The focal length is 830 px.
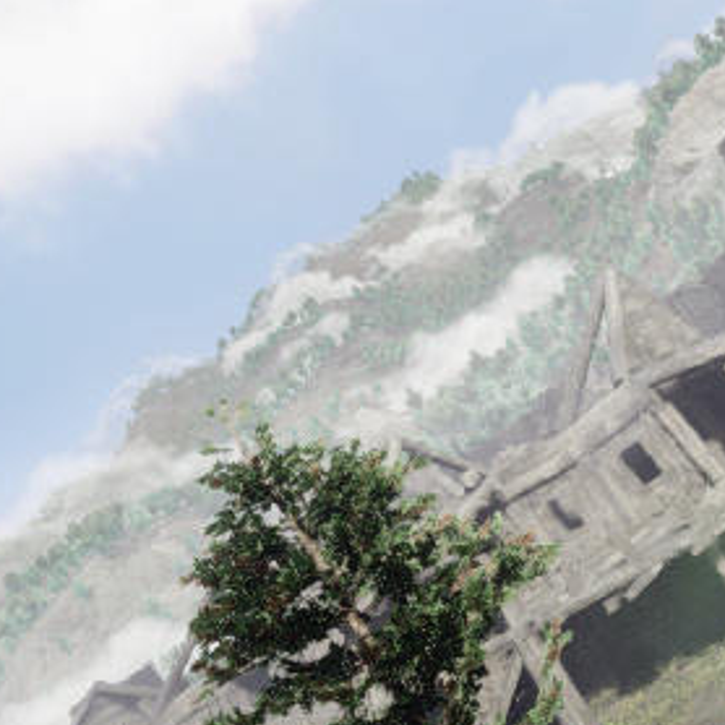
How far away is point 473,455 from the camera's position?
50.2 metres

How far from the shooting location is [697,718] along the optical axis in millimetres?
14562

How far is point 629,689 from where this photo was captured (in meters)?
18.7

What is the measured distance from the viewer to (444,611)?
943 cm

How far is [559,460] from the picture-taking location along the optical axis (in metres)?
19.5

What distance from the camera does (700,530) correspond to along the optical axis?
14781mm

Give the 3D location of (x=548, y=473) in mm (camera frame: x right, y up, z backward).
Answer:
(4597, -2642, -19682)

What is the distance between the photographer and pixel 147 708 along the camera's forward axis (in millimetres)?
31893

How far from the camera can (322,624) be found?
10.0 m

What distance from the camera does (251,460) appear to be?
1031 centimetres
